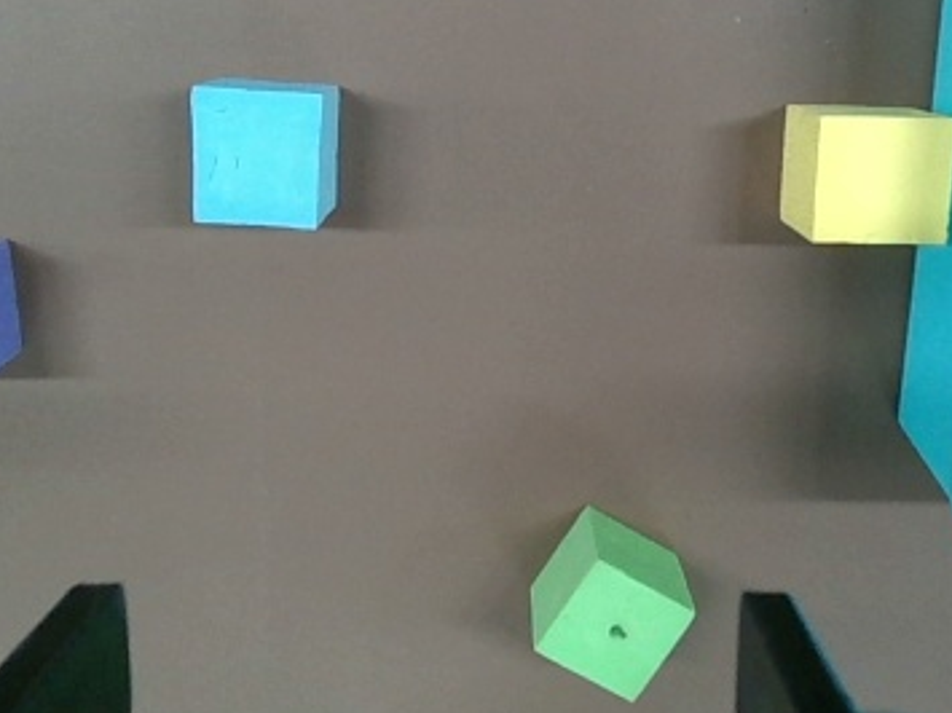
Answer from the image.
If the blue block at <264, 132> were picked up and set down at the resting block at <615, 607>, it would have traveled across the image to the right.
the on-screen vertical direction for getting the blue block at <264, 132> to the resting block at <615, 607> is down
